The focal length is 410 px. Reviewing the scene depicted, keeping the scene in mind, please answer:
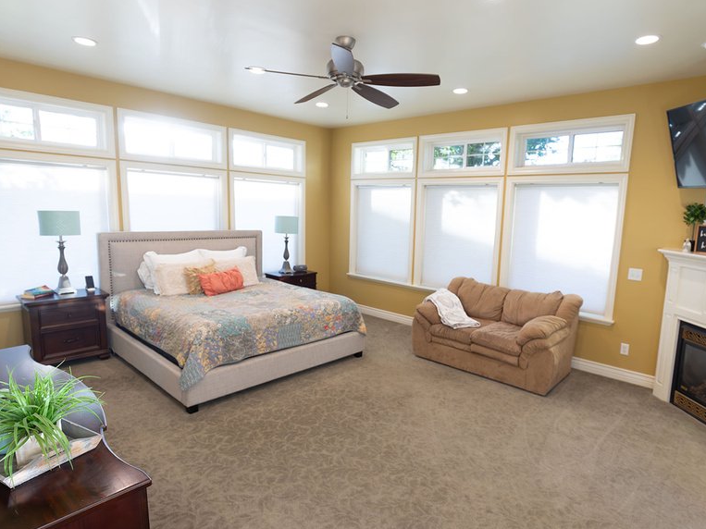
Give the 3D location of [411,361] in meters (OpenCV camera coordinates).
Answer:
(0.67, 1.08, 4.54)

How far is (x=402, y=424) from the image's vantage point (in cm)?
320

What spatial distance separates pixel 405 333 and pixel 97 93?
14.7 feet

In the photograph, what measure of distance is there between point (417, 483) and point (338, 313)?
210 centimetres

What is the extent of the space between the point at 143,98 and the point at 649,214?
18.1ft

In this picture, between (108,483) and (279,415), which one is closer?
(108,483)

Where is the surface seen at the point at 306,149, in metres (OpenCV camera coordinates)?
(-0.69, -1.80, 6.50)

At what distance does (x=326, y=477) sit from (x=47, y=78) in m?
4.55

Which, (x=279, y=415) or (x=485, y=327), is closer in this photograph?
(x=279, y=415)

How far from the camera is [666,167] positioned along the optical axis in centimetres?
364

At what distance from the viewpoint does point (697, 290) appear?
329 cm

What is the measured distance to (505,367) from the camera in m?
3.86

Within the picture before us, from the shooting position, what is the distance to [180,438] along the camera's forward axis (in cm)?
302

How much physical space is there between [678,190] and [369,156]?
400 centimetres

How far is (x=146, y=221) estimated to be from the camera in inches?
201

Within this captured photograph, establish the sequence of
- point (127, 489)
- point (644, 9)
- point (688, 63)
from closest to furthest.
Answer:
point (127, 489)
point (644, 9)
point (688, 63)

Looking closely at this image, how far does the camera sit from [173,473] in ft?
8.66

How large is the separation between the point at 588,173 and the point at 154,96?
16.0 feet

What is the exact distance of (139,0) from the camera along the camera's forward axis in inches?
109

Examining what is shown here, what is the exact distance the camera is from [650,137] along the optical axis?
3.71 meters

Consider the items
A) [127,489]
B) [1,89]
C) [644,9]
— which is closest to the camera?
[127,489]

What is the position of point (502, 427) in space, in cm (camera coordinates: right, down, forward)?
(119, 129, 314)

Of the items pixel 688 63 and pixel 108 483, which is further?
pixel 688 63
